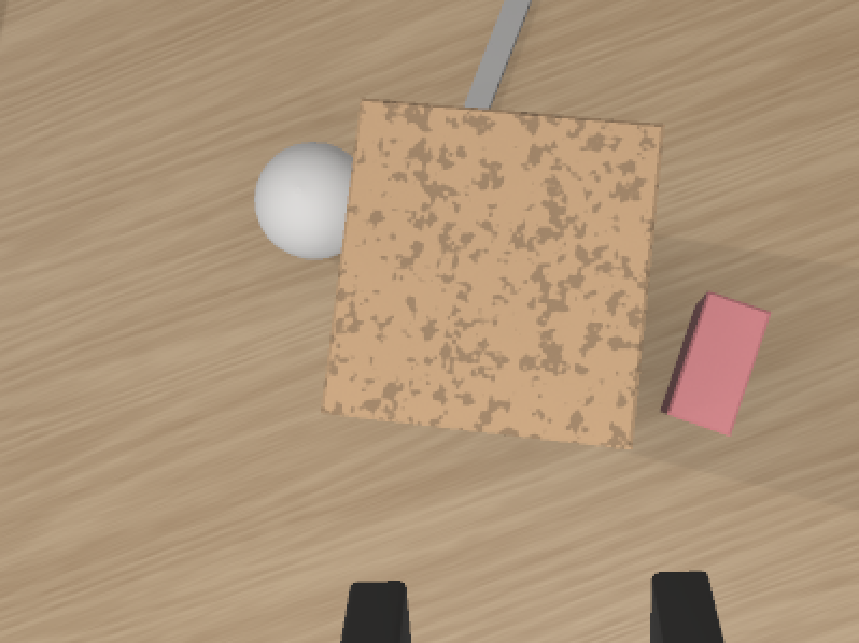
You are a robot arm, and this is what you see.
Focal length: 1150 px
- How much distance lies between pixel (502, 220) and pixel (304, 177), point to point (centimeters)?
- 15.0 cm
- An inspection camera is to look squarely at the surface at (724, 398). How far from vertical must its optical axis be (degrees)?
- 0°
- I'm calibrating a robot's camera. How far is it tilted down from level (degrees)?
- 80°
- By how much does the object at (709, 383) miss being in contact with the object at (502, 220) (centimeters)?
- 1.1 cm
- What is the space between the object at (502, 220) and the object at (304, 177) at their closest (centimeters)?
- 2.8 cm
